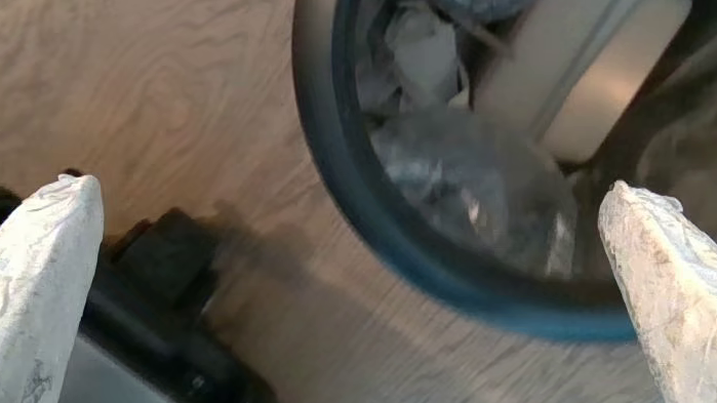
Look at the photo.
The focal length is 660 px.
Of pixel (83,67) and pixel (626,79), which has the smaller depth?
Pixel (626,79) is closer.

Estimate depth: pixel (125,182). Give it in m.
I'd estimate 0.590 metres.

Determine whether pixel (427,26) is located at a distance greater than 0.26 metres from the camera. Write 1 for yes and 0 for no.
1

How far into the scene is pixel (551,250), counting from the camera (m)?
Roughly 0.263 metres.

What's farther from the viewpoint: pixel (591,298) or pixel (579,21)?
It's pixel (579,21).

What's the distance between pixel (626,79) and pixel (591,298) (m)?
~0.168 metres

